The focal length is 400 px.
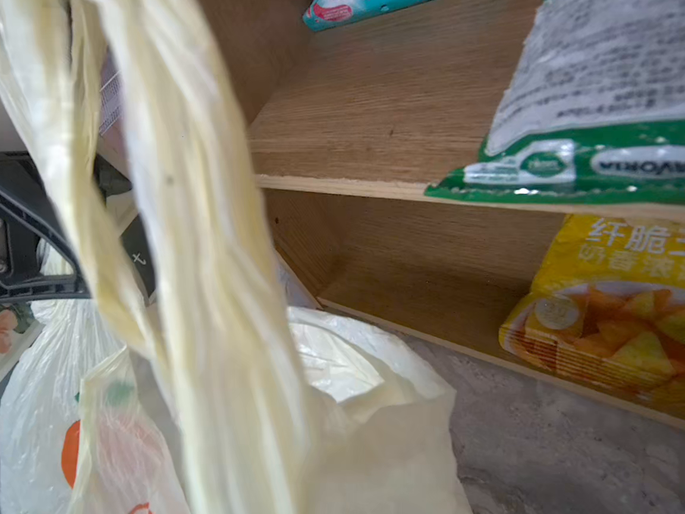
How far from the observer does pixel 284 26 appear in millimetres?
287

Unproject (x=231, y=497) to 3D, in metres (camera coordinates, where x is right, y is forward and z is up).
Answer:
(-0.021, 0.071, -0.041)

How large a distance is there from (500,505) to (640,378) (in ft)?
0.319

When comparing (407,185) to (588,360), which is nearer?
(407,185)

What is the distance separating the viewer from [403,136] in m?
0.195

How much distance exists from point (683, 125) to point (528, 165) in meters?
0.030

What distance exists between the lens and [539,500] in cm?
25.0

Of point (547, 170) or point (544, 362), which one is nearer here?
point (547, 170)

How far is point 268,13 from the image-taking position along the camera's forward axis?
0.896ft

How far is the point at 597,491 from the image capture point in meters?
0.244

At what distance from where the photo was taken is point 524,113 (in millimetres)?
129

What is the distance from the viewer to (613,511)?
0.780ft

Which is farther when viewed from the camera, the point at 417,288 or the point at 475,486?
the point at 417,288

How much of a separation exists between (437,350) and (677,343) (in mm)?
128

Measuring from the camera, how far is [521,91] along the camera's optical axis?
0.135 metres

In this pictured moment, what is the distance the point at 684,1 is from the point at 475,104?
7.4cm

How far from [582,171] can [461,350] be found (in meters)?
0.198

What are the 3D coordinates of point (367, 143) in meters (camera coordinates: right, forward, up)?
(0.010, 0.204, 0.054)

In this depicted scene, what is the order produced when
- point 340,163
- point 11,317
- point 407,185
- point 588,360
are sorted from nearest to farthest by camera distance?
point 407,185, point 340,163, point 588,360, point 11,317

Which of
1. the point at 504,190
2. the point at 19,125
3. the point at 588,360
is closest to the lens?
the point at 19,125

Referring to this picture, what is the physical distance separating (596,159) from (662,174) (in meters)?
0.013

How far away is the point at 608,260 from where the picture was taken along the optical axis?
267 mm

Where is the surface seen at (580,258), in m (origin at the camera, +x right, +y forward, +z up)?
(0.138, 0.273, 0.000)
